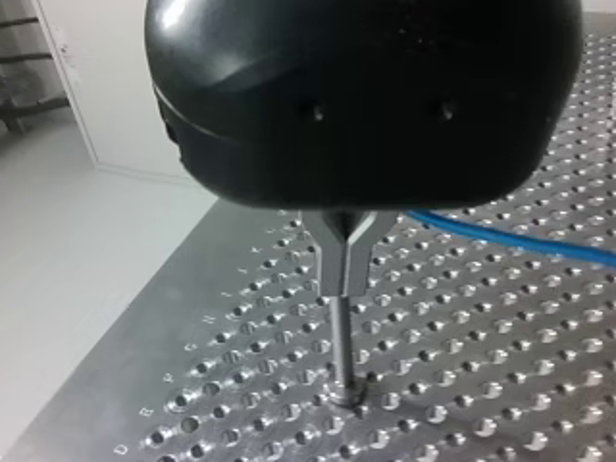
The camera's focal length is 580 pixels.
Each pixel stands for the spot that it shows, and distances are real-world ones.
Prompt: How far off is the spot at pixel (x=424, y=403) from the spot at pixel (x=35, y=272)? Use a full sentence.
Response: The spot at pixel (x=35, y=272) and the spot at pixel (x=424, y=403) sit about 53.9 in from each other.

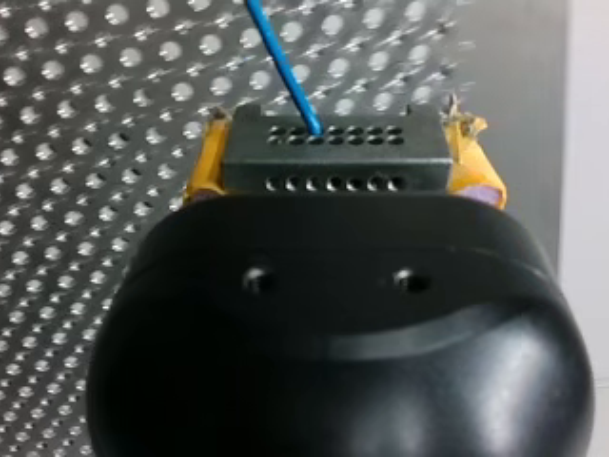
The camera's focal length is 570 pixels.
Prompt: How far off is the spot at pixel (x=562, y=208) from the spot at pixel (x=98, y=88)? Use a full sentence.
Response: The spot at pixel (x=98, y=88) and the spot at pixel (x=562, y=208) sit about 10.0 in from each other.

